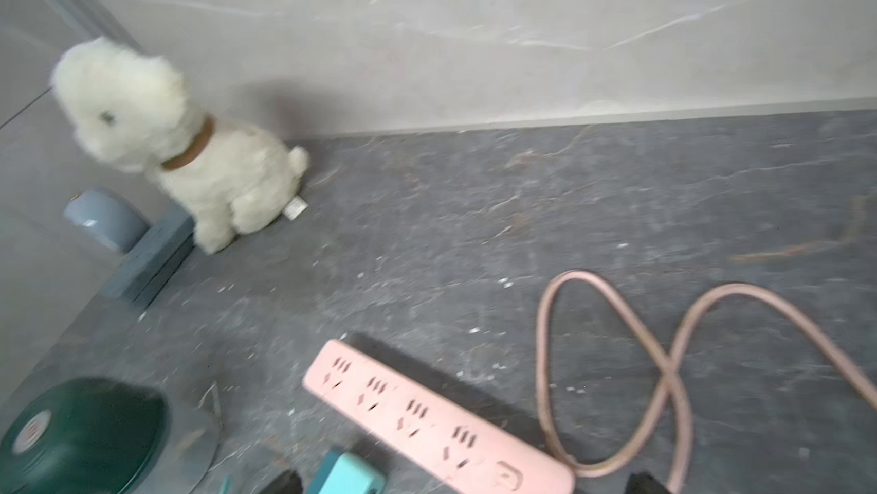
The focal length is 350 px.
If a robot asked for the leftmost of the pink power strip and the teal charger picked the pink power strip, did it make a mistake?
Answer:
yes
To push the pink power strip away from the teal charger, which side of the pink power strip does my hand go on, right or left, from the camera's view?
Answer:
left
